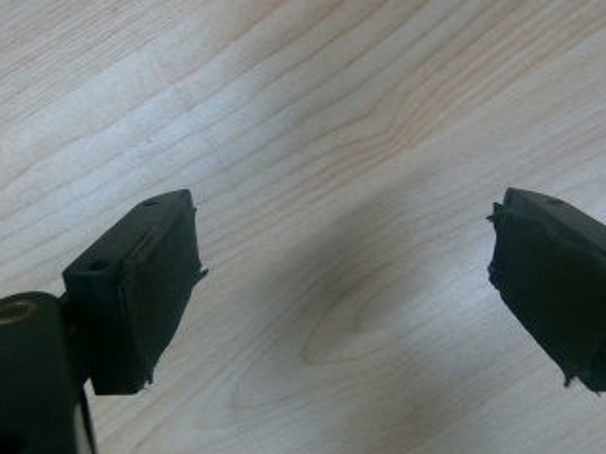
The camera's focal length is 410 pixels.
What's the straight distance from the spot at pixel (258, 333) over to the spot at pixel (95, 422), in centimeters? ~6.7 centimeters.
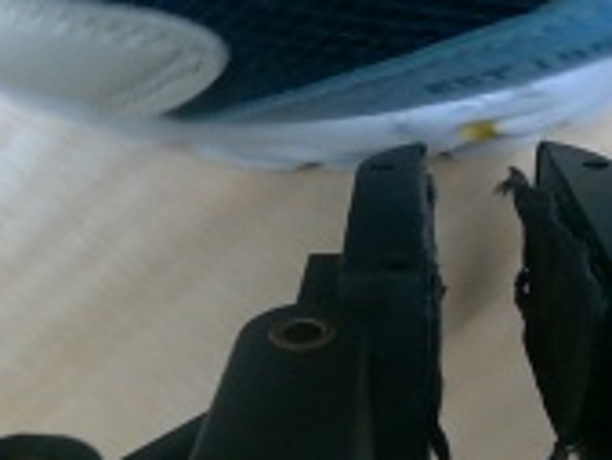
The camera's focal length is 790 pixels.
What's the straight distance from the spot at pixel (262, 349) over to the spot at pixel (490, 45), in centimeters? ~3.8 centimeters.
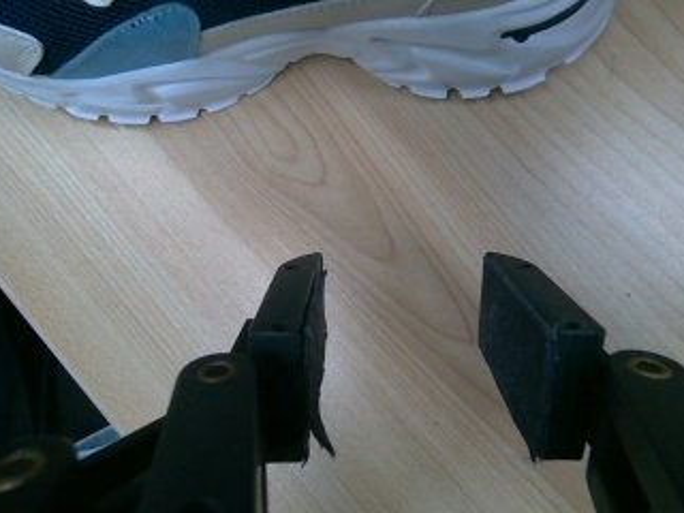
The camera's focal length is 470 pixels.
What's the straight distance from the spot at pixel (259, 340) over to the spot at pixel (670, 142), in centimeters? ~15.7 centimeters.
